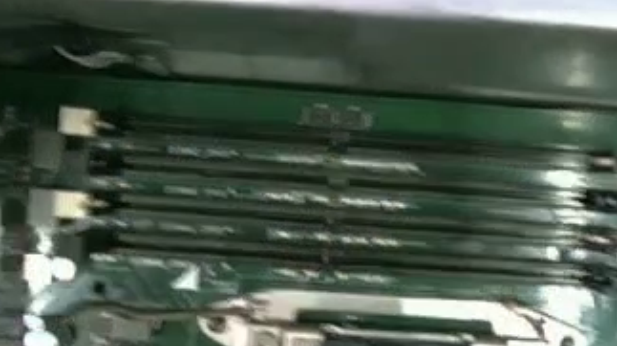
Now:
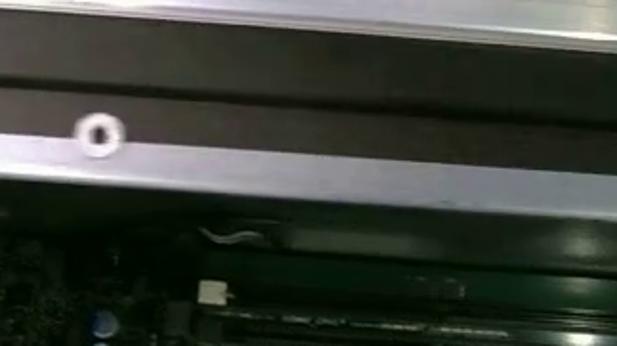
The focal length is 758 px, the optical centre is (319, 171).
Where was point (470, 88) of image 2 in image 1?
moved
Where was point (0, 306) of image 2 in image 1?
out of view
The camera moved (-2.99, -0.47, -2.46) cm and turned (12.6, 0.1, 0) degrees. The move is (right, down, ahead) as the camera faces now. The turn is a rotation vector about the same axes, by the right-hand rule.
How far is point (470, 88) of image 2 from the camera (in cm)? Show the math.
Match in image 1: it moved, so can't triangulate
Estimated depth ≈ 8.1 cm
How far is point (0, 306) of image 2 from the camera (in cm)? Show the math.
Match in image 1: out of view, so can't triangulate
Estimated depth ≈ 22.2 cm
